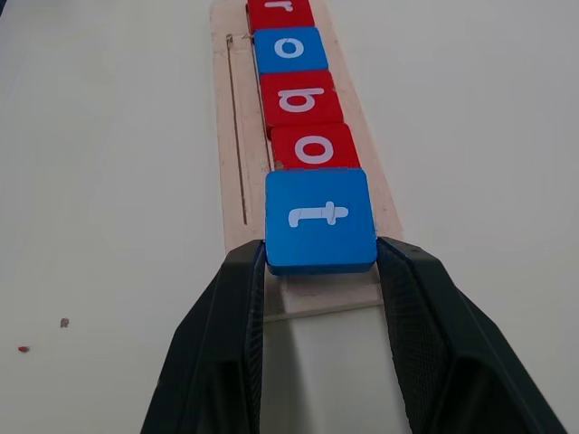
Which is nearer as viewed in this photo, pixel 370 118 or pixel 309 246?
pixel 309 246

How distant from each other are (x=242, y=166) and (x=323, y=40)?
0.280 ft

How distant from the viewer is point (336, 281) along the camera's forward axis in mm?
106

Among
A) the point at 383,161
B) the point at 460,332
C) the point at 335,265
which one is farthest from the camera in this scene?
the point at 383,161

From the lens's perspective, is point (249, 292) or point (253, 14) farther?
point (253, 14)

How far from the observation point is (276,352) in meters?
0.103

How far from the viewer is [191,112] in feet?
0.519

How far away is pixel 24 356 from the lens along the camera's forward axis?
0.107 m

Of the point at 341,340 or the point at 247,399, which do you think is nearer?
the point at 247,399

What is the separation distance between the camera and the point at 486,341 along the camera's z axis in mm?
61

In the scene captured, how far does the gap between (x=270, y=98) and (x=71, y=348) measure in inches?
4.20

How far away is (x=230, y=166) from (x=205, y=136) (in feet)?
0.090

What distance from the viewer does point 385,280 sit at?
94 millimetres

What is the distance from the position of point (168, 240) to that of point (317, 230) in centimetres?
6.0

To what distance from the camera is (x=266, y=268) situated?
10.7 centimetres

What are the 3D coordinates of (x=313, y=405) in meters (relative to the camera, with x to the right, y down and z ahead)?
(0.008, 0.051, 0.096)

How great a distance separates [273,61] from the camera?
14.2 centimetres

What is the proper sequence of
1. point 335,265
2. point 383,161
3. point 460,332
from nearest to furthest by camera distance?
point 460,332, point 335,265, point 383,161

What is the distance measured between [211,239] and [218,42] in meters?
0.096

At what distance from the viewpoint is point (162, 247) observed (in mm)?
126

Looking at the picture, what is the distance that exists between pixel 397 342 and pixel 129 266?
0.089 meters

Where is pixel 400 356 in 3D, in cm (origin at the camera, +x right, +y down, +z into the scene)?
(2.8, 3.3, 8.3)

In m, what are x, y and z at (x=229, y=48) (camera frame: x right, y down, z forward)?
(-0.025, -0.077, 0.163)
